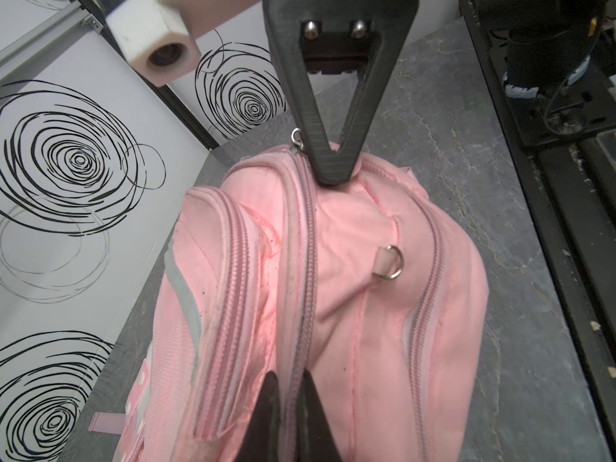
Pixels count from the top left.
- How far away does the surface at (369, 223) sit from the point where this was shot? Round it.
- 0.12 meters from the camera.
- How far into the scene is the surface at (522, 131), counting from the camera? Round it.
- About 0.30 meters.
- What's the range from the camera to the surface at (496, 117)? Round it.
- 0.34 meters, roughly.
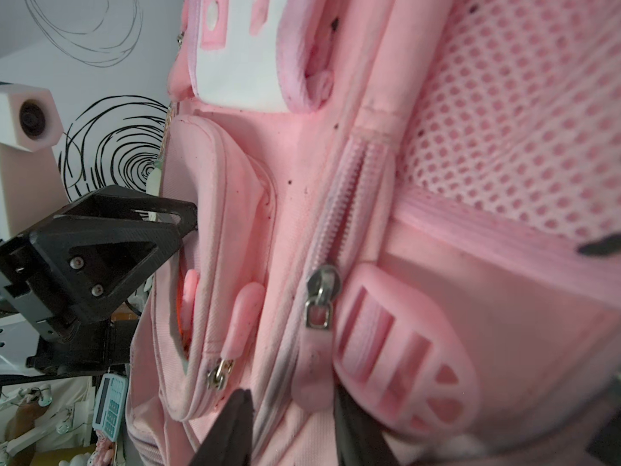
- How far away does the surface at (442, 91) sit from the point where this was shot? Round it.
- 0.06 meters from the camera.
- How far into the scene is the surface at (236, 321), counting from the camera? Round it.
- About 0.12 meters.
- What's the range from the camera to the surface at (28, 216)? Round it.
- 0.18 meters, roughly.
